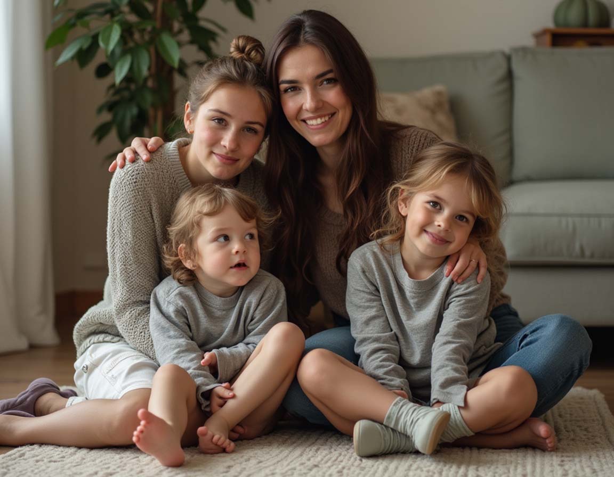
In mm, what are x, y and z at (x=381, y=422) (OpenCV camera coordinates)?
(140, 347, 1478)

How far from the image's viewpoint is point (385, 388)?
1.51 meters

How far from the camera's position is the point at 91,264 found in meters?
3.46

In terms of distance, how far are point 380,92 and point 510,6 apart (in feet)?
2.88

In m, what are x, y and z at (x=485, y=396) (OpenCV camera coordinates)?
(0.33, 0.29, 1.45)

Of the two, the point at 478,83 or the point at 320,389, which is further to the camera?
the point at 478,83

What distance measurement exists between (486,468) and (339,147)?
2.66ft

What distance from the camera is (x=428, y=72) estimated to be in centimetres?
316

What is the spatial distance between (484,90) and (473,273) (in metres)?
1.64

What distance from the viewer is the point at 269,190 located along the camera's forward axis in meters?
1.84

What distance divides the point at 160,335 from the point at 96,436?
0.23m

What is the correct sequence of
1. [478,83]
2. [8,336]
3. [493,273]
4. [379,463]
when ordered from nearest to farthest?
1. [379,463]
2. [493,273]
3. [8,336]
4. [478,83]

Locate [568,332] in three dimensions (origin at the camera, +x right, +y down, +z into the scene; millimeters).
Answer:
(520, 188, 1563)

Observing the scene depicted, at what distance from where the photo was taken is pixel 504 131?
10.1ft

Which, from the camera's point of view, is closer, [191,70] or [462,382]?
[462,382]

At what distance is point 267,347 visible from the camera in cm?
154

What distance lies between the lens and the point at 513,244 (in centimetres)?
238

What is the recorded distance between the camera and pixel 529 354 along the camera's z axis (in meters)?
1.55

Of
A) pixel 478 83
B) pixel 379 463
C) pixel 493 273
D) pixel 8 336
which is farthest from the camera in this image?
pixel 478 83

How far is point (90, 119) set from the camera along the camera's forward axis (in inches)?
137

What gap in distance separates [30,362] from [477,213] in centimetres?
156

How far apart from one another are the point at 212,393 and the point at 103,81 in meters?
2.29

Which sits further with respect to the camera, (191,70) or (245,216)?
(191,70)
